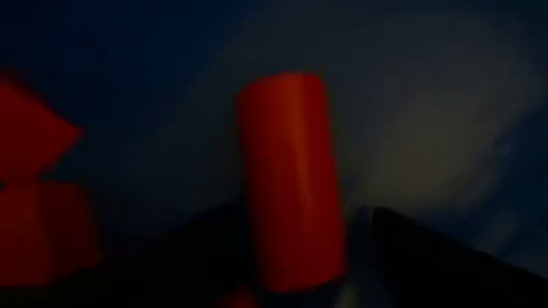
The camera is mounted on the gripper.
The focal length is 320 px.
Operator: Is the point at [340, 52] nearer the camera than the point at [66, 209], or is it the reverse?
Robot: the point at [66, 209]
Operator: At what distance from the camera does the point at [65, 9] appear?
Robot: 117 mm
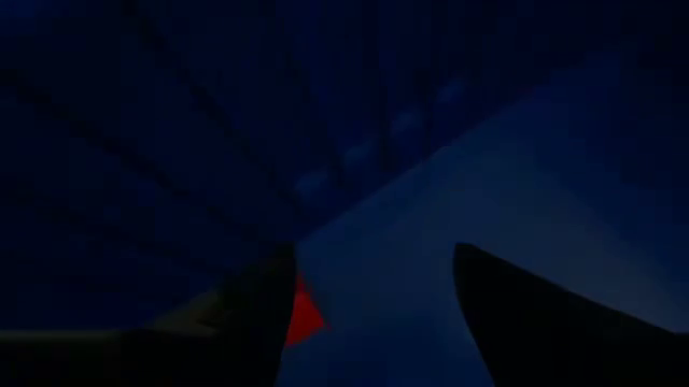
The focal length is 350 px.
Operator: Is the point at [378, 104] nearer the camera than the point at [345, 25], or is it the reverse?
Robot: the point at [345, 25]
Operator: At what distance from the camera does the point at [251, 128] appear?
Robot: 135 mm
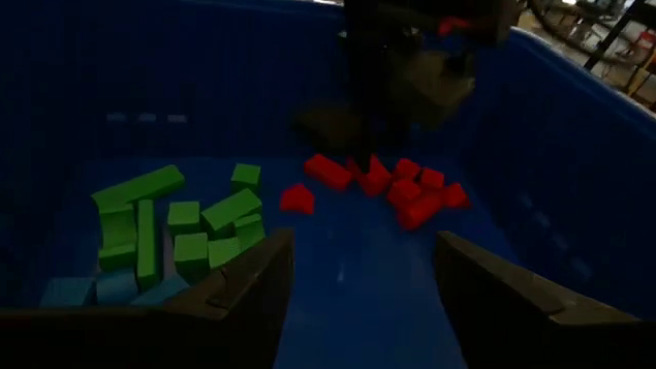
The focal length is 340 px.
Operator: Is the point at [551, 225] nearer the camera than the point at [608, 263], or is it the reverse?
Robot: the point at [608, 263]
Operator: At what distance from the camera does the point at [100, 262] appear?
Robot: 291 mm
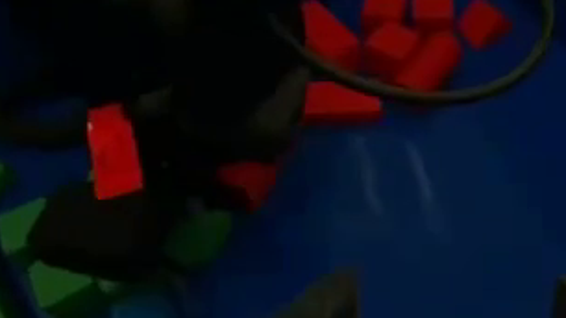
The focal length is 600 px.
Operator: Is the point at [439, 115] nearer the camera than the point at [324, 270], or is it the reverse?
Robot: the point at [324, 270]
Operator: At what distance from the camera does the point at [357, 137] appear?
Robot: 421 mm
